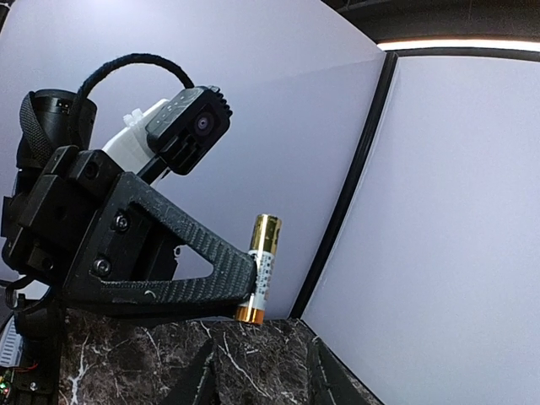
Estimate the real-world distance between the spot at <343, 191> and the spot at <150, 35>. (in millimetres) About 700 millimetres
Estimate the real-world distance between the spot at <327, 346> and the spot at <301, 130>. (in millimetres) About 654 millimetres
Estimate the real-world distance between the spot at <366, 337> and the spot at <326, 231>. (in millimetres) About 361 millimetres
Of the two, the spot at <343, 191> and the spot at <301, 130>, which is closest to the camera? The spot at <301, 130>
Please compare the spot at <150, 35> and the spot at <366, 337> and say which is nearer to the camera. The spot at <150, 35>
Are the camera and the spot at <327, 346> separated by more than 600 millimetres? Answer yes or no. Yes
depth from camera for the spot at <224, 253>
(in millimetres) About 104 millimetres
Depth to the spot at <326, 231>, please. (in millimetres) About 921 millimetres
